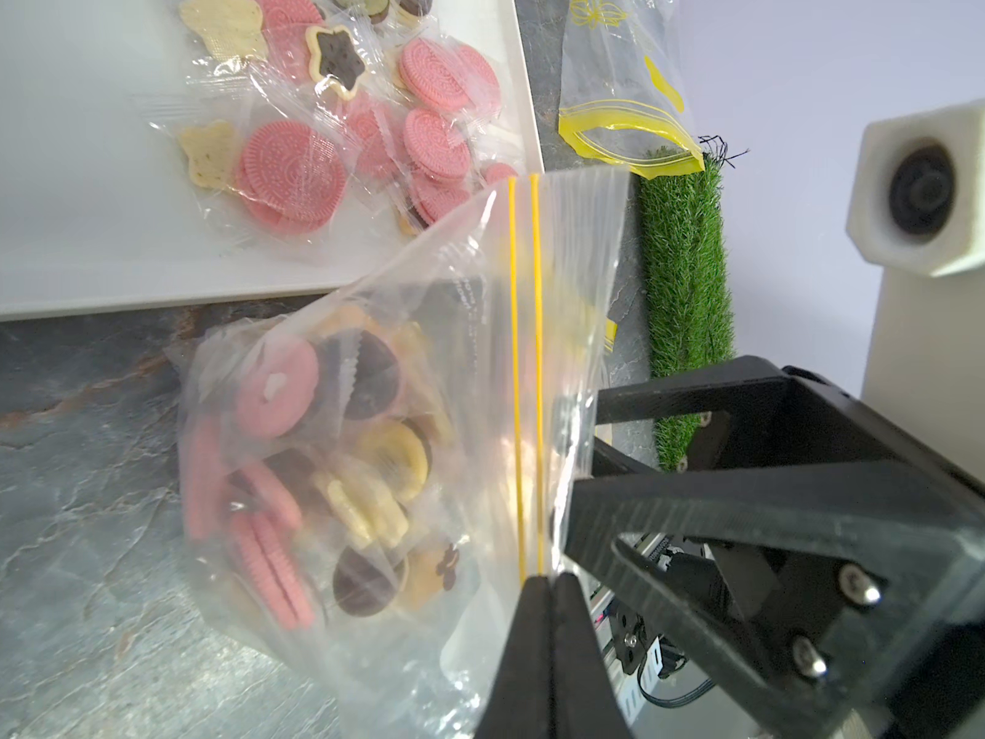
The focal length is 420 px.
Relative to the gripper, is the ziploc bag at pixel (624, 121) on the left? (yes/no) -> No.
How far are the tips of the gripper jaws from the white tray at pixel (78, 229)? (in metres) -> About 0.210 m.
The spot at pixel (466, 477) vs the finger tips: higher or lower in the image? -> Higher.
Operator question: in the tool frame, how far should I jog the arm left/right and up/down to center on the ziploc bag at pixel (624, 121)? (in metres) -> Right 0.076 m, up 0.102 m.
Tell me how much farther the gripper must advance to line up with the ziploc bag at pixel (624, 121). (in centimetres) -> About 36.3 cm.
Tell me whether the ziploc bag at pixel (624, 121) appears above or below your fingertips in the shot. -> Above.
